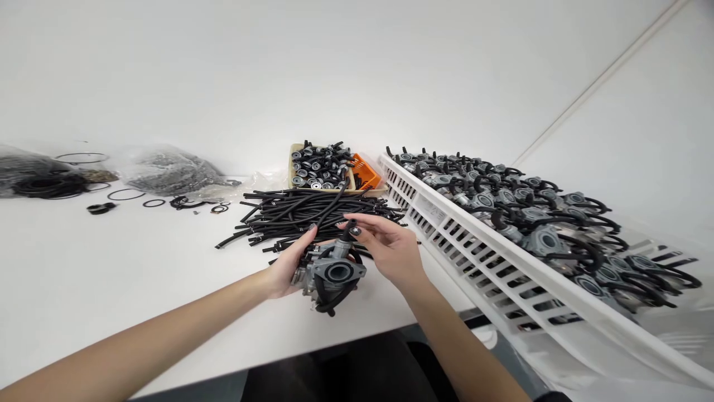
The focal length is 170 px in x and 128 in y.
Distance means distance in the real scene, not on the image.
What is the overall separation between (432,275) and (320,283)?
0.776 ft

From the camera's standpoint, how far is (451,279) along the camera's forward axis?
0.30 m

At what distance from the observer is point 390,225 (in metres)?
0.20

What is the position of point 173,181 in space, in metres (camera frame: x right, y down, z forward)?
(-0.377, -0.049, 0.357)

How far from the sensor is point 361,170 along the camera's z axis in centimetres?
55.2

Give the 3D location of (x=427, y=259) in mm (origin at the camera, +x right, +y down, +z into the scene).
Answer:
(140, 156, 342)

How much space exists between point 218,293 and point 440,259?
0.34 meters

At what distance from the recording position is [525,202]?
1.104 feet

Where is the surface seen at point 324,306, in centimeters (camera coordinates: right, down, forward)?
(-3.3, 14.5, 17.9)

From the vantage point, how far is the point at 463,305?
269 mm

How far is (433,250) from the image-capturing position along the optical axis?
1.139ft

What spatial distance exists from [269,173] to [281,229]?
280 millimetres

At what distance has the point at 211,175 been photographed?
0.42m

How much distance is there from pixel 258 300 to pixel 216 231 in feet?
0.63

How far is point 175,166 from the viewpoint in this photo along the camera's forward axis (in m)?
0.35

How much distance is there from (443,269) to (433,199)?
0.17 meters

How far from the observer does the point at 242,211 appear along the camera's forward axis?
373 mm

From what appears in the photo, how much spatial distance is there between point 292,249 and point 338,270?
0.207 feet
